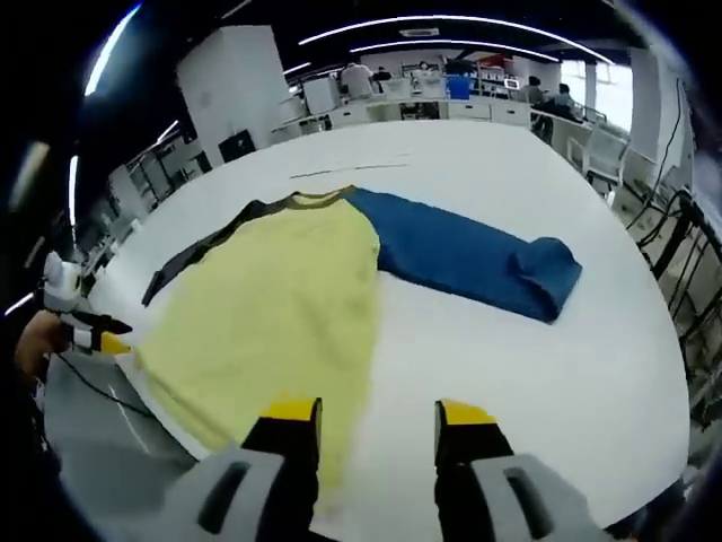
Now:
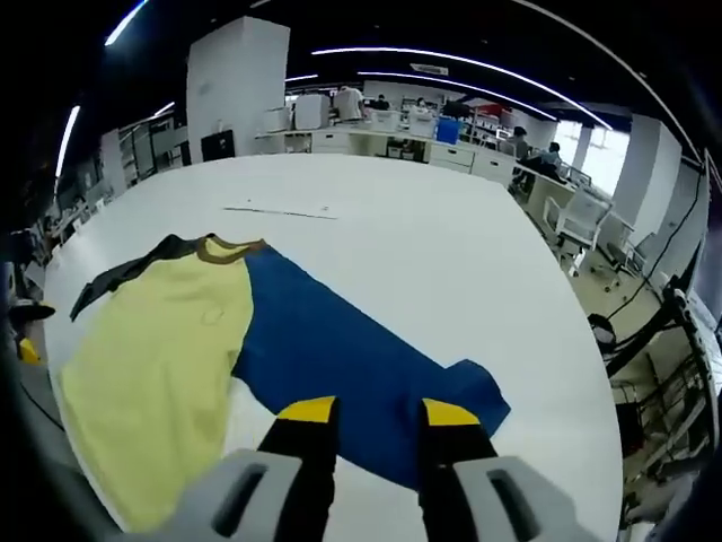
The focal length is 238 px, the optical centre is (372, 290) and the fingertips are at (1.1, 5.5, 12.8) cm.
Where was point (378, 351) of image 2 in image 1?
[481, 235]
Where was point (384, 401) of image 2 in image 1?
[497, 263]
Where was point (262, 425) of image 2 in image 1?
[414, 296]
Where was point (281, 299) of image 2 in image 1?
[393, 216]
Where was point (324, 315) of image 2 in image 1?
[433, 219]
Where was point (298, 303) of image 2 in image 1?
[408, 216]
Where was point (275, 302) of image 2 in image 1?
[389, 217]
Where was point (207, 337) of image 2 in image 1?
[336, 251]
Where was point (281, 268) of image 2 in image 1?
[380, 198]
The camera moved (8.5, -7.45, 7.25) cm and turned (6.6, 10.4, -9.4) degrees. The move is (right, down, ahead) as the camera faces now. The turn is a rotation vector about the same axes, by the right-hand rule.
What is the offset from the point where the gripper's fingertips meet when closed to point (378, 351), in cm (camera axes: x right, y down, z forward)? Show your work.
Same point in image 1: (481, 235)
Lens distortion: too large to triangulate
Estimated depth ≈ 21.8 cm
Right of the camera ≈ 0.5 cm
Down from the camera ≈ 5.8 cm
From the fingertips = (right, down, depth) - fingertips = (0.5, 5.8, 21.8) - (1.1, 5.5, 12.8) = (-0.6, 0.3, 9.0) cm
Is that point where the fingertips would close? no
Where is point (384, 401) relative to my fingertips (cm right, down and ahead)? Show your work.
Same point in image 1: (497, 263)
Lens distortion: too large to triangulate
Estimated depth ≈ 18.2 cm
Right of the camera ≈ 0.9 cm
Down from the camera ≈ 9.2 cm
From the fingertips = (right, down, depth) - fingertips = (0.9, 9.2, 18.2) - (1.1, 5.5, 12.8) = (-0.2, 3.7, 5.4) cm
Is that point where the fingertips would close? no
